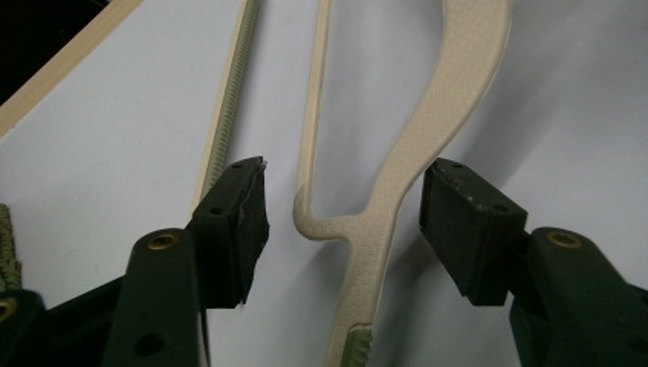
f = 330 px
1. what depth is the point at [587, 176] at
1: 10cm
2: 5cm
1
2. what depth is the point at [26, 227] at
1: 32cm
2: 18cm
2
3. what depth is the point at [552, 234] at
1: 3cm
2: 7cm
2
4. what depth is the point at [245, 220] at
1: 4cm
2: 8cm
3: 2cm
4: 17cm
2
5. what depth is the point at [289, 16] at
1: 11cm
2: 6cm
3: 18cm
3
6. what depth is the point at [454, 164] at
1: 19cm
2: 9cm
2
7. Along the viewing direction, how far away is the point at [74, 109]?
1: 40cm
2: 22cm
2
